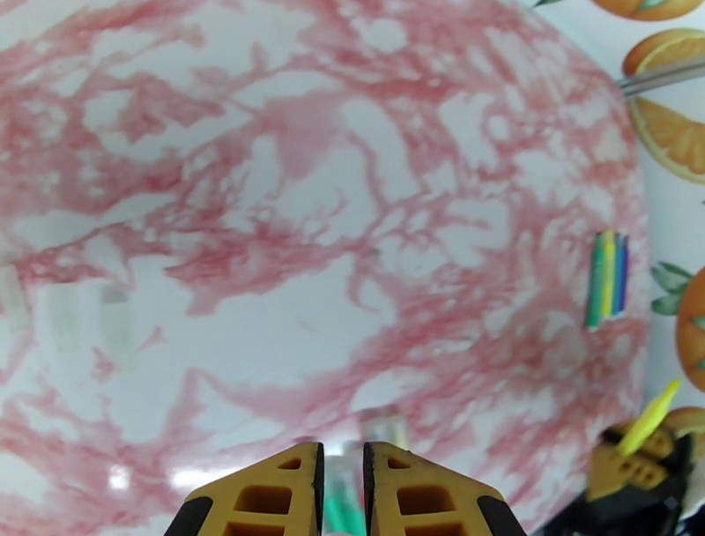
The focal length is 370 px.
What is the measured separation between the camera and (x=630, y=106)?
1.777 ft

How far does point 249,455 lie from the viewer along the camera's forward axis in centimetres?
20.2

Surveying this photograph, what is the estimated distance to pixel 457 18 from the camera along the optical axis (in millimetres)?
290

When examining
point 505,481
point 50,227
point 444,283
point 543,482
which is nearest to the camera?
point 50,227

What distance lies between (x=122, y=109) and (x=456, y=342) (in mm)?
278

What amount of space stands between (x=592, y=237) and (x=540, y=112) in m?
0.165

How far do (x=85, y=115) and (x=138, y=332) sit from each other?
0.131 m

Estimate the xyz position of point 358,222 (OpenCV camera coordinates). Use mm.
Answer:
(9, -32, 236)

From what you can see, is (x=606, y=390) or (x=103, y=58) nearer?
(x=103, y=58)

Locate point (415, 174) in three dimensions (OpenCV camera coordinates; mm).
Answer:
(50, -70, 257)

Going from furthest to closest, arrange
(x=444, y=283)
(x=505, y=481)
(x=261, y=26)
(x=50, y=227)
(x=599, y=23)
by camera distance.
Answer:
(x=599, y=23), (x=505, y=481), (x=444, y=283), (x=261, y=26), (x=50, y=227)

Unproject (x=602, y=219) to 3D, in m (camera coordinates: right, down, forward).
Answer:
(0.339, -0.069, 0.397)

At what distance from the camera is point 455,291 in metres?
0.271

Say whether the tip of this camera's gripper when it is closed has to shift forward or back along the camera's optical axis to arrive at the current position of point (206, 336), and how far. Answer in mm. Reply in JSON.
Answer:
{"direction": "forward", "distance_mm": 104}

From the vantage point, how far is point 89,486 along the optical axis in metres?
0.154

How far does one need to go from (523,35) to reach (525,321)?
33.8 centimetres

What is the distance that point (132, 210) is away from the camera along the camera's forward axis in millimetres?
177

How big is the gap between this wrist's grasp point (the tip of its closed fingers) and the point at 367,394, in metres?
0.151

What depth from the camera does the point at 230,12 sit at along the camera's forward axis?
0.646 ft

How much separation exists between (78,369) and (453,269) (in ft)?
0.848

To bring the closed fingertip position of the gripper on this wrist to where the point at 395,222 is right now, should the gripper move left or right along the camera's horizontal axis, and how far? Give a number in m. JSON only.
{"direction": "right", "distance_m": 0.031}

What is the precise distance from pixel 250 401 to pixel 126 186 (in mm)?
141

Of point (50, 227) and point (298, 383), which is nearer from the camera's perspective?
point (50, 227)

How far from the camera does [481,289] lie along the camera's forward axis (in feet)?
0.931

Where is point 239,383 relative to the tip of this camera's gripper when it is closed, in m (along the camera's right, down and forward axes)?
(-0.062, 0.014, 0.111)

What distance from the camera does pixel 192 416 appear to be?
0.617 feet

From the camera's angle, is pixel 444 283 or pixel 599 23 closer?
pixel 444 283
